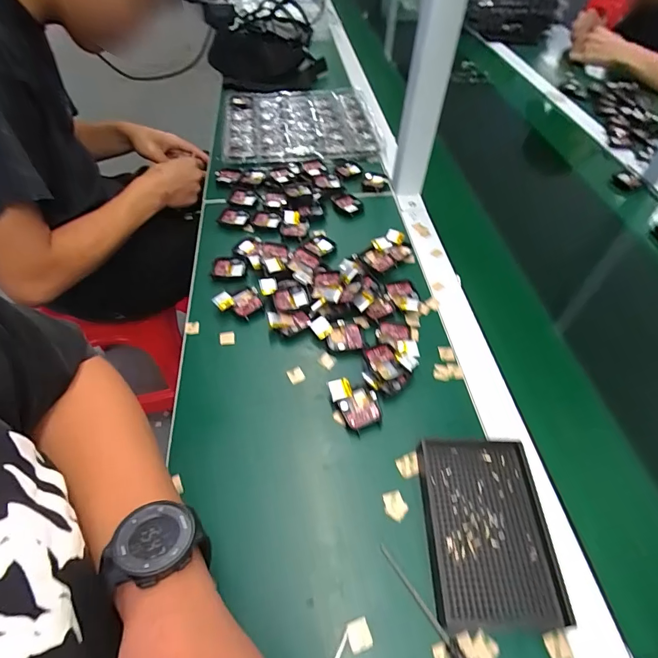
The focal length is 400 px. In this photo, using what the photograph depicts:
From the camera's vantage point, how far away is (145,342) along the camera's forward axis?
3.074ft

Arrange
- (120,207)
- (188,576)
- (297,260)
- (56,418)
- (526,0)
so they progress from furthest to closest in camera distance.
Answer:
(526,0) → (120,207) → (297,260) → (56,418) → (188,576)

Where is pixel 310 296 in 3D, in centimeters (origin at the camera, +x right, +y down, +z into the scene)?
(-2.2, -3.9, 47.8)

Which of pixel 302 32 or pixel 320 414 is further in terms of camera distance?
pixel 302 32

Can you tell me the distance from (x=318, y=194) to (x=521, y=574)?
1.712 feet

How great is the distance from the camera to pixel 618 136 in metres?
0.779

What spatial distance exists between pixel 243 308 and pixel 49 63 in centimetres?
51.9

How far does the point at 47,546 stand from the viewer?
0.668ft

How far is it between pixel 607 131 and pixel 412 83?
1.795 feet

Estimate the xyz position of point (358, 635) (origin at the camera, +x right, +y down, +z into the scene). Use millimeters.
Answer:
(21, 219, 287)

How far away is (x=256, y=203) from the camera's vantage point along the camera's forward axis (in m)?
0.612

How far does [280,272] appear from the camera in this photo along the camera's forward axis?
0.500m

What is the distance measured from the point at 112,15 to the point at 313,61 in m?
0.489

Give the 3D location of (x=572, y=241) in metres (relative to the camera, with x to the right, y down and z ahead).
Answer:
(0.578, -0.209, 0.952)

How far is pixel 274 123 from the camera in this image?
0.771 m

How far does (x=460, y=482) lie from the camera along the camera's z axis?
34.2cm

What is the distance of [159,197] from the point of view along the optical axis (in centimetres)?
67.2

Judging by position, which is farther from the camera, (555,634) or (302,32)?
(302,32)

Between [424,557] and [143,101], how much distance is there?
1071 mm

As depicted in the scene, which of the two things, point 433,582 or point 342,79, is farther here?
point 342,79

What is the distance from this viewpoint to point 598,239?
0.925 metres

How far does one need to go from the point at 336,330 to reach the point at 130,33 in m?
0.568

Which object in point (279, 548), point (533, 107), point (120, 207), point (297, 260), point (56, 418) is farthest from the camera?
point (533, 107)
